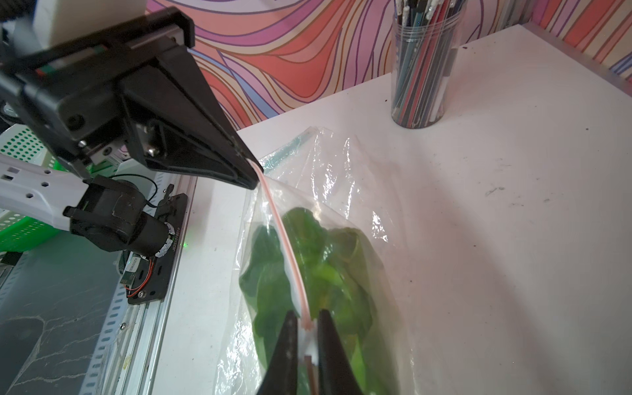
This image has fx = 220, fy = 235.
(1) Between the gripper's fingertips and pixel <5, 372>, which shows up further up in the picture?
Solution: the gripper's fingertips
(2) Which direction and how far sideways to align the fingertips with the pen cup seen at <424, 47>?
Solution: 15.1 cm right
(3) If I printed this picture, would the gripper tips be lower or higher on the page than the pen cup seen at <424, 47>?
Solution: lower
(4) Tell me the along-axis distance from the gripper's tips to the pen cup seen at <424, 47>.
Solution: 27.2 cm
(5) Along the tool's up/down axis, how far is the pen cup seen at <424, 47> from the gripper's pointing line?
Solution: 12.2 cm up
